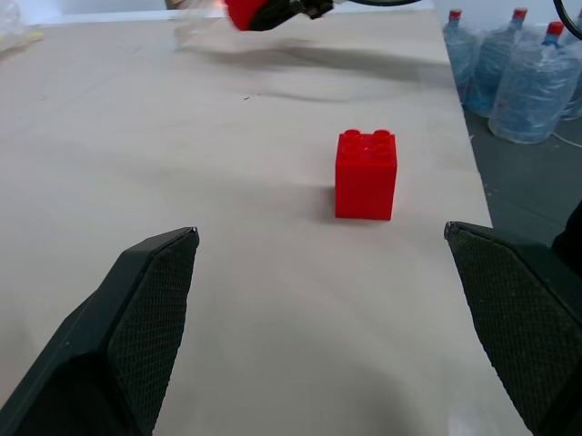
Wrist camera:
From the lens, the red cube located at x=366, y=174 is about 19.3 cm away.
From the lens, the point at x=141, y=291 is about 6.6 cm away.
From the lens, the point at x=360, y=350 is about 14.5 cm away.
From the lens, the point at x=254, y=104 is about 34.6 cm away.
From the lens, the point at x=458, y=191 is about 22.6 cm away.
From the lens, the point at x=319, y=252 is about 19.4 cm away.
